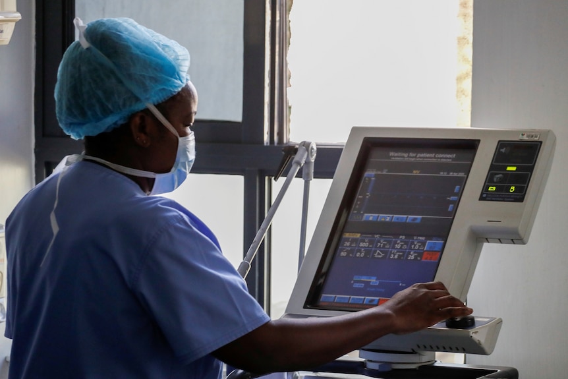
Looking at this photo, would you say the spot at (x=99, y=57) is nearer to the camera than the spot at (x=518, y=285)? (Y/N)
Y
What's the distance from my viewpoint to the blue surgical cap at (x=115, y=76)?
approx. 1.80 m
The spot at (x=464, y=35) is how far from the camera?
approx. 2.56 m
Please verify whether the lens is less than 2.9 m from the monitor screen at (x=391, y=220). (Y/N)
Y
